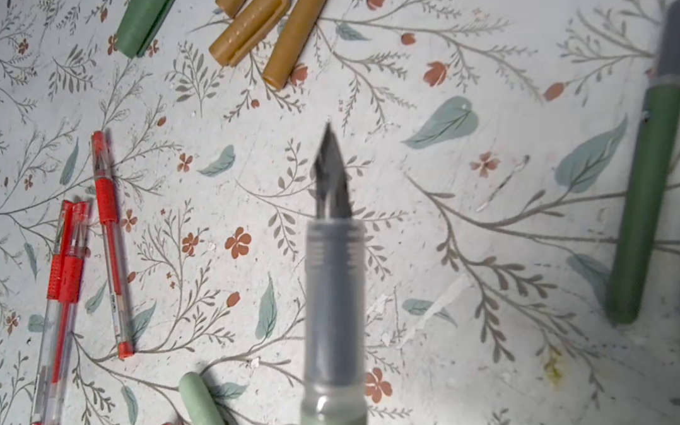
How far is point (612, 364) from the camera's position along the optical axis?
0.488ft

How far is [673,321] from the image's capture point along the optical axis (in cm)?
14.5

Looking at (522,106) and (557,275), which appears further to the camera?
(522,106)

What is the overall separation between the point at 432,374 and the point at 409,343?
0.015 m

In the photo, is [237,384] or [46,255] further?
[46,255]

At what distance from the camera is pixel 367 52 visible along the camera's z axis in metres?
0.230

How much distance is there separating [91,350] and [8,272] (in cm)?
12.0

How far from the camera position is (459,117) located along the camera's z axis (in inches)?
7.81

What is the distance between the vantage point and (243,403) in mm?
209

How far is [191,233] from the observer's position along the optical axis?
252 mm

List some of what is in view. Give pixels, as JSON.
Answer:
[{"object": "pale green fountain pen", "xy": [330, 350]}]

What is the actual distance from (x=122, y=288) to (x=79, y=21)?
0.724 ft

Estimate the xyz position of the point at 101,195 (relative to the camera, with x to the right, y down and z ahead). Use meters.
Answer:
(-0.158, -0.009, 0.283)

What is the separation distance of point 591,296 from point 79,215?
306mm

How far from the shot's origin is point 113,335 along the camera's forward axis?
0.856 ft

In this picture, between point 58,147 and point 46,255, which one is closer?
point 46,255

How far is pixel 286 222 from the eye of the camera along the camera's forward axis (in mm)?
225

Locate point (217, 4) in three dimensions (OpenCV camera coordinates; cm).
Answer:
(-8.0, -12.3, 29.1)
